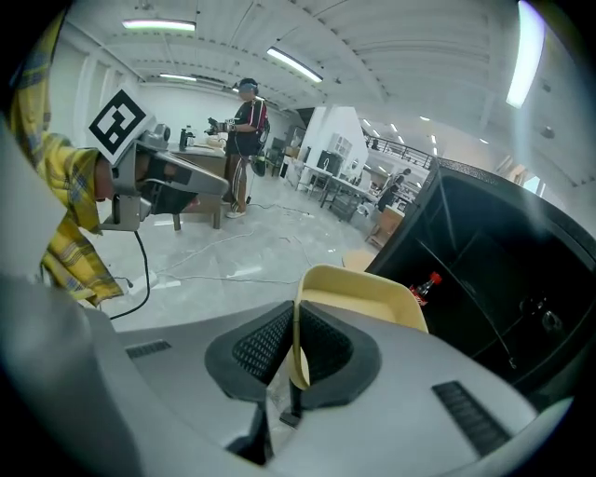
1. What's the depth to the spot at pixel <216, 312>? [metres] Roughly is fine.
0.7 m
2. For this image, determine the depth of the spot at pixel <281, 239>. [metres] Roughly is fine.
1.6 m
3. distance camera the spot at pixel <317, 201>
[metres] Roughly is fine.
3.5 m
4. How far into the scene is the spot at pixel <319, 308>, counting from the camera? [metres] Roughly is fine.
0.1 m
5. What's the 3D distance the spot at pixel <344, 224> to the spot at pixel <223, 243>? [metres] Roughly is fine.
2.3 m
6. Tell me if the spot at pixel <344, 224> is nearer to the camera than 1 m. Yes or no?
No
7. What is the true 3D distance from the spot at pixel <281, 239> to the spot at pixel <298, 279>? [metres] Roughly is fine.
0.6 m
8. What depth would a depth sensor at the camera report for the spot at pixel <223, 243>? [metres] Roughly is fine.
1.3 m
